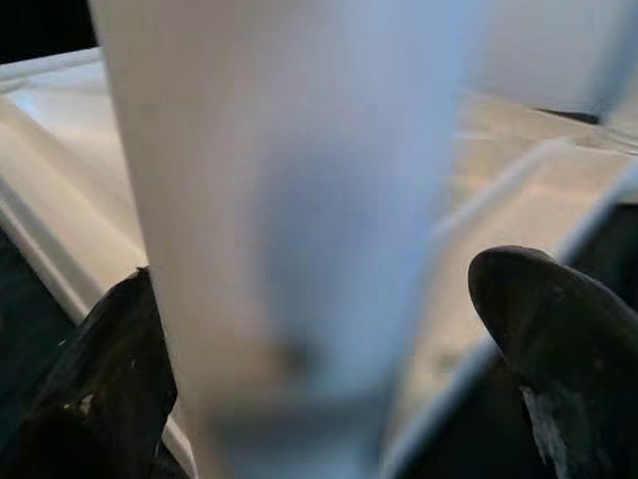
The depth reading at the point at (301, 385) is 76 mm.
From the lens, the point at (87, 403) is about 60 mm away.
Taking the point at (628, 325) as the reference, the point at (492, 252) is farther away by 25 mm.
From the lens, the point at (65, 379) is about 60 mm away.
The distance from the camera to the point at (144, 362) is 73 mm.
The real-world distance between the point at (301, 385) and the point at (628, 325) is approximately 50 mm.
